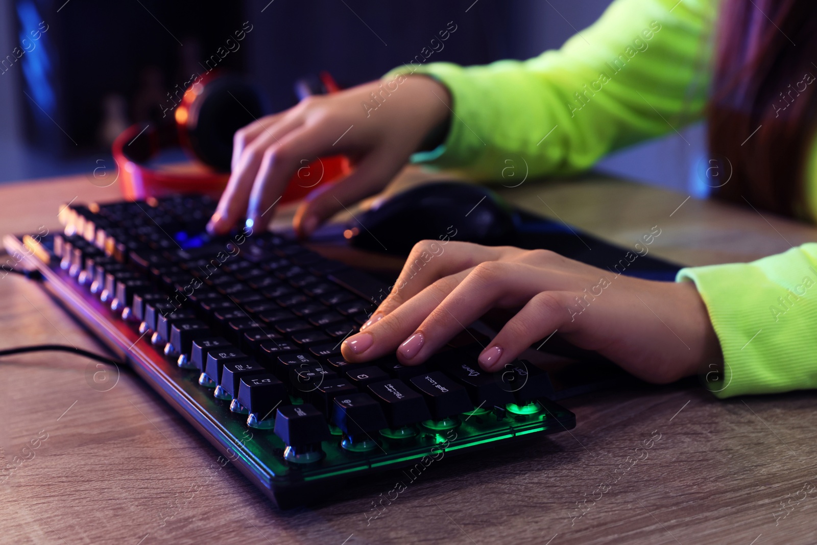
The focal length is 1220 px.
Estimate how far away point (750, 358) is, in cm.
64.8
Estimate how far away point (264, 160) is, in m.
0.900
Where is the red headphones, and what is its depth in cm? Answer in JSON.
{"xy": [208, 143], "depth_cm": 102.7}
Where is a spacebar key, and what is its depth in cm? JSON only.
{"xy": [361, 283], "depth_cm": 71.6}
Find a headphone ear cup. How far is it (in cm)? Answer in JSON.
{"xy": [220, 118], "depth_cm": 103.0}
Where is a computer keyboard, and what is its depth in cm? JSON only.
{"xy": [274, 351], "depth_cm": 62.1}
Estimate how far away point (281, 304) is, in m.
0.688
